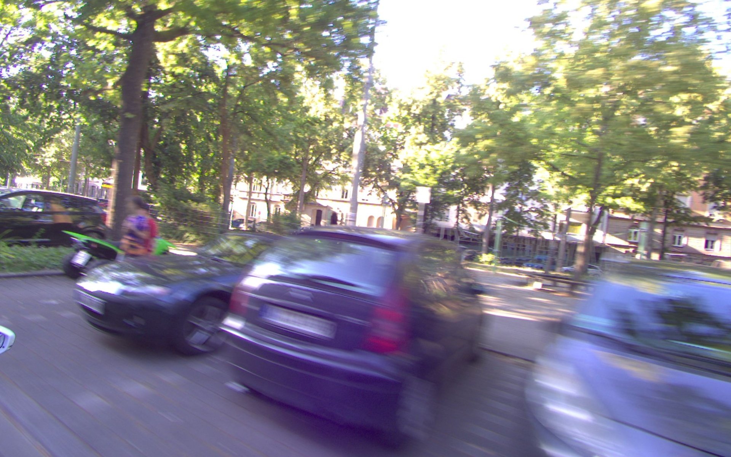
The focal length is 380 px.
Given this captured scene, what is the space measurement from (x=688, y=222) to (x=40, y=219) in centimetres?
4377

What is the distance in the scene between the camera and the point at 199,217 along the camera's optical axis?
15.1m

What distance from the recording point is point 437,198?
911 inches

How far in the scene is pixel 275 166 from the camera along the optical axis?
23364mm

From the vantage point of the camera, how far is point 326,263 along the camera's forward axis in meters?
2.97

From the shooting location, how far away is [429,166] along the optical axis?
24.9 meters

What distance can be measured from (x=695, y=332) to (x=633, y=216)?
41708mm

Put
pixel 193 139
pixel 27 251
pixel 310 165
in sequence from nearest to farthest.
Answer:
pixel 27 251 → pixel 193 139 → pixel 310 165

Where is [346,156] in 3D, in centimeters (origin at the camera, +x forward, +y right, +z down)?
(3247, -177, -684)

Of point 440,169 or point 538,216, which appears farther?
point 538,216

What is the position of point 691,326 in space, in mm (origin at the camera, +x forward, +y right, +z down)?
(3756, 3247, 845)

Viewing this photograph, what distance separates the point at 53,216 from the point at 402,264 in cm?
981

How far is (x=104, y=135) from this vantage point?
2115 cm

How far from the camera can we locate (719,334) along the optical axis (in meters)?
3.09

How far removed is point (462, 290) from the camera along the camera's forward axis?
395 cm

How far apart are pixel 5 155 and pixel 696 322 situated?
49.4 metres

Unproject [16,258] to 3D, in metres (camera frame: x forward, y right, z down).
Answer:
(6.91, -6.44, 0.34)

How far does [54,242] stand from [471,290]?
975 cm

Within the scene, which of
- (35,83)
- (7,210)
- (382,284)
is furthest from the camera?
(35,83)

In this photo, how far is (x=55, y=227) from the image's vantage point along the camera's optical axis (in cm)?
884

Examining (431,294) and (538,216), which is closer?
(431,294)

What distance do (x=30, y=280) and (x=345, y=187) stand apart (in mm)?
45468

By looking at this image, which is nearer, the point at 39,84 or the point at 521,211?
the point at 39,84
